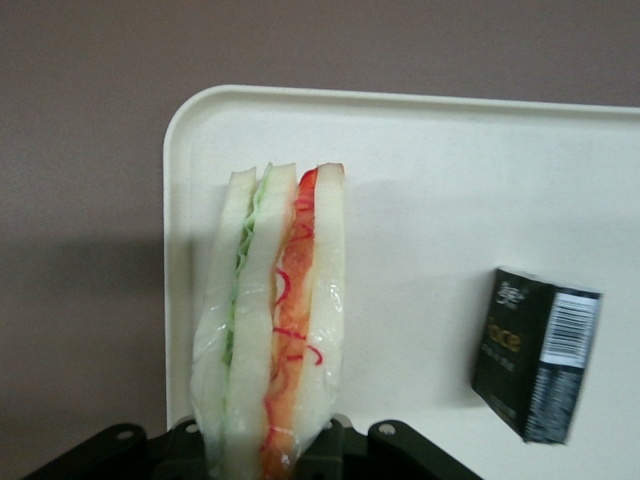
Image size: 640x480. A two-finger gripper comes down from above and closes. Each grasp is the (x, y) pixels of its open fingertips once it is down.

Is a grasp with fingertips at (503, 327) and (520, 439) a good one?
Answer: No

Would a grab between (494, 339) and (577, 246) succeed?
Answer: No

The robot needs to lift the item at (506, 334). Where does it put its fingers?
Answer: [[480, 416], [565, 273]]

